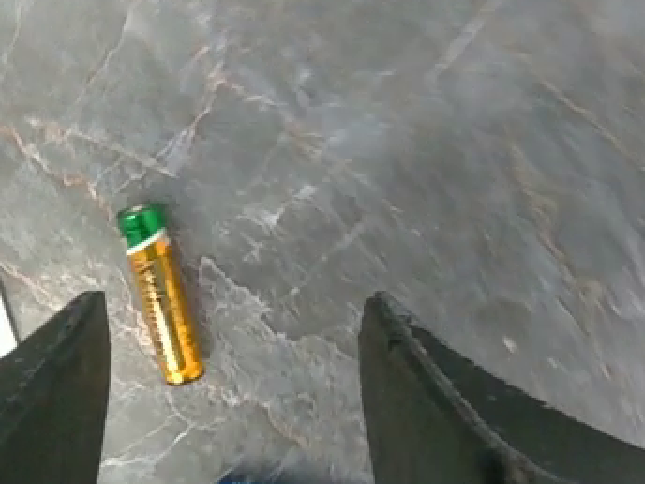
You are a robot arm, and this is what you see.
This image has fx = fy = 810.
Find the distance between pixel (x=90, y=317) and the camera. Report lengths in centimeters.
12.8

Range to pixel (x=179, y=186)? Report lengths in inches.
7.3

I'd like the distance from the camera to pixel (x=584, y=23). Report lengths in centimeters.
18.3

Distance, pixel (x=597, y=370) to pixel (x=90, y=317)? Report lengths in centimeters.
13.1

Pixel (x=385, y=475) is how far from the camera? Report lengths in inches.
4.8

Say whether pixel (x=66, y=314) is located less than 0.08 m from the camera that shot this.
No.

